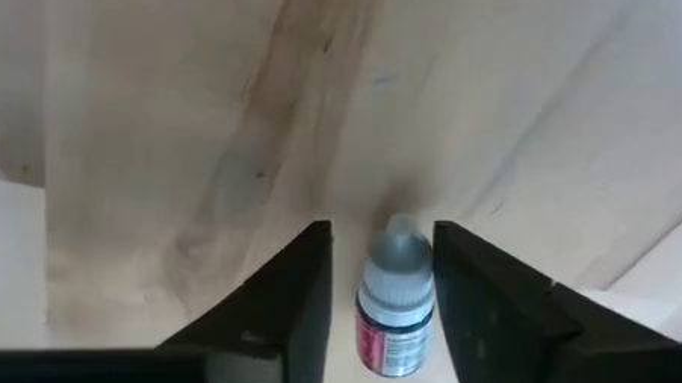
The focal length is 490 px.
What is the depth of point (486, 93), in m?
0.09
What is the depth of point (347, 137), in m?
0.10
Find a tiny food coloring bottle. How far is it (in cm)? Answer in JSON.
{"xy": [395, 311], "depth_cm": 10.7}
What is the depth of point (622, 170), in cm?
10.9
